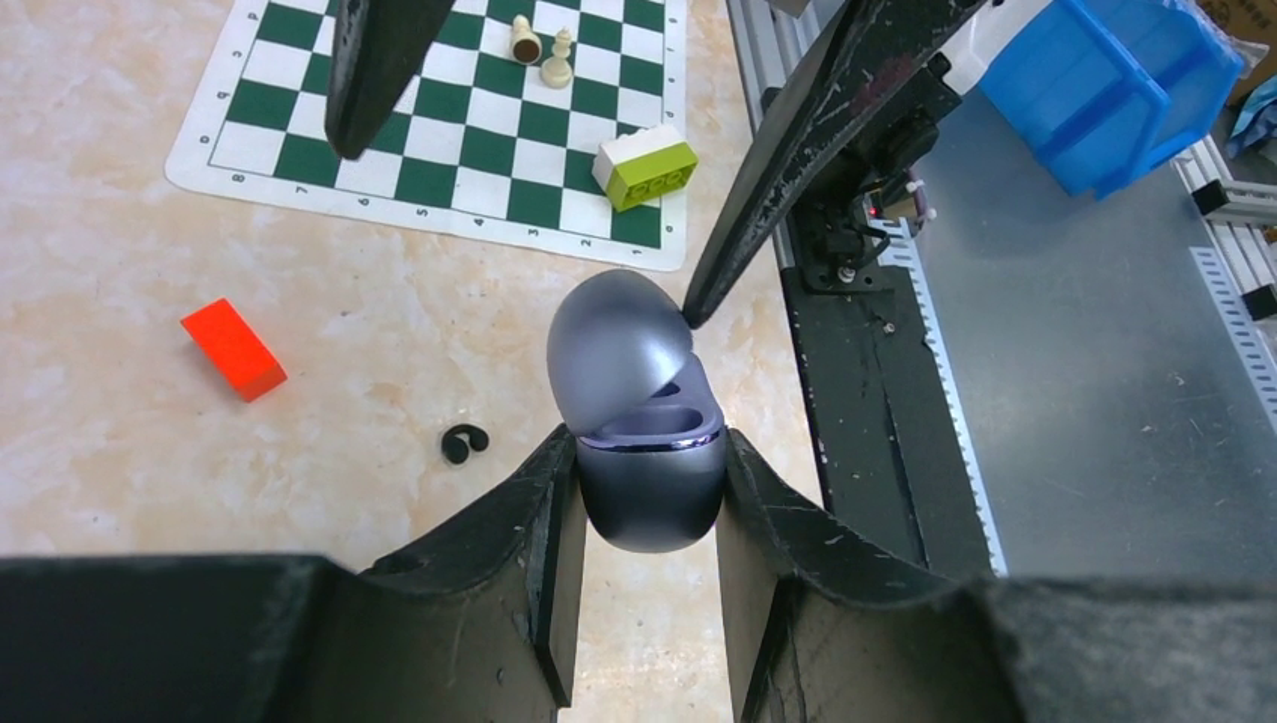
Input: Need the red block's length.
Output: 0.056 metres
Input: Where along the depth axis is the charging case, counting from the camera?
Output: 0.108 metres
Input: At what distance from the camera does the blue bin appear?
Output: 0.548 metres
